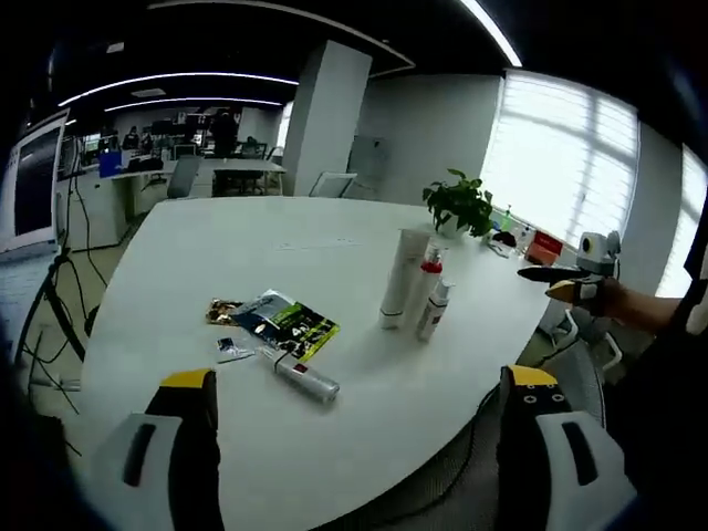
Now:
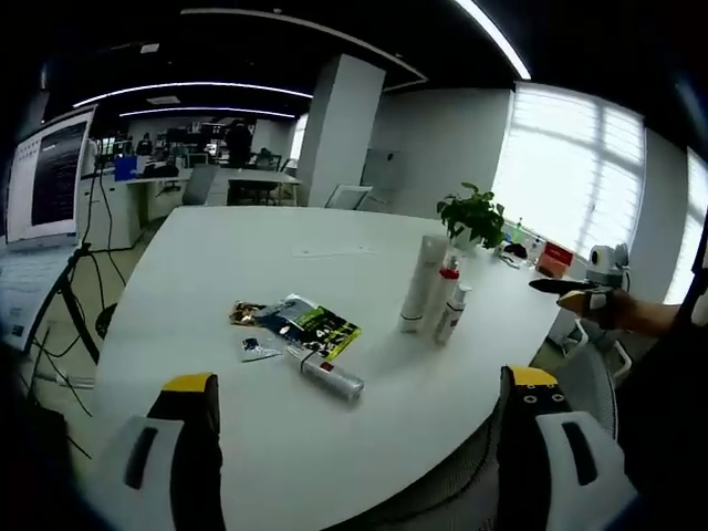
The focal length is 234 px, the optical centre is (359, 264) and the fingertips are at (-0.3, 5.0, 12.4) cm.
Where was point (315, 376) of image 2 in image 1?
[289, 378]
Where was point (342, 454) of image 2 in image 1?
[318, 457]
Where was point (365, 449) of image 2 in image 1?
[342, 453]
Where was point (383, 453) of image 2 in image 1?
[360, 456]
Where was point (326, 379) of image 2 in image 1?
[300, 382]
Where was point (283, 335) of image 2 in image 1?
[259, 334]
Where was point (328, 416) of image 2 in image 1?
[302, 419]
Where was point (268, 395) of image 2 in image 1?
[243, 397]
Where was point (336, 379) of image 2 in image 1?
[310, 382]
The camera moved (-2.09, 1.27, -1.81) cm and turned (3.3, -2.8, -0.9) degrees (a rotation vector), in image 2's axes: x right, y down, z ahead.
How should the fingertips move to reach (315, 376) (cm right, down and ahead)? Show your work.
Same point in image 1: (289, 378)
Lens distortion: too large to triangulate
Depth by eye ≈ 27.9 cm
Right of the camera ≈ -5.7 cm
Down from the camera ≈ 14.6 cm
From the fingertips = (right, down, depth) − fingertips = (-5.7, 14.6, 27.9) − (-0.3, 5.0, 12.4) = (-5.4, 9.6, 15.5) cm
Would the fingertips close on that exact spot? no
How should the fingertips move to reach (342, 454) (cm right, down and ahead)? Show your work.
Same point in image 1: (318, 457)
Lens distortion: too large to triangulate
Depth by eye ≈ 19.7 cm
Right of the camera ≈ -1.9 cm
Down from the camera ≈ 21.1 cm
From the fingertips = (right, down, depth) − fingertips = (-1.9, 21.1, 19.7) − (-0.3, 5.0, 12.4) = (-1.6, 16.1, 7.3) cm
Would the fingertips close on that exact spot? no
